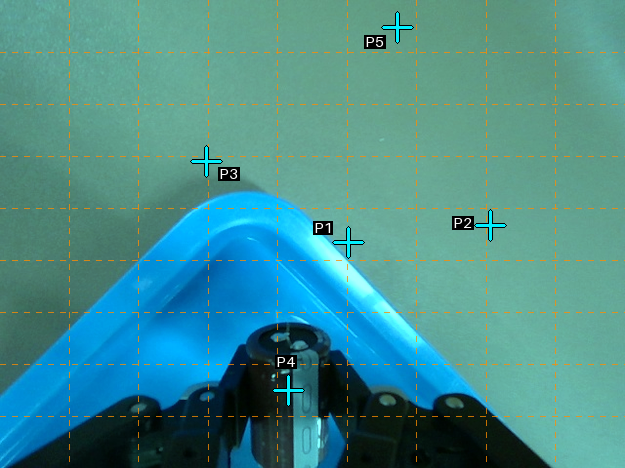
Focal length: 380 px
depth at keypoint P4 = 13.1 cm
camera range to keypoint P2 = 22.2 cm
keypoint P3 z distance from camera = 17.7 cm
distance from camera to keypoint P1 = 20.1 cm
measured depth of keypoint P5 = 18.9 cm
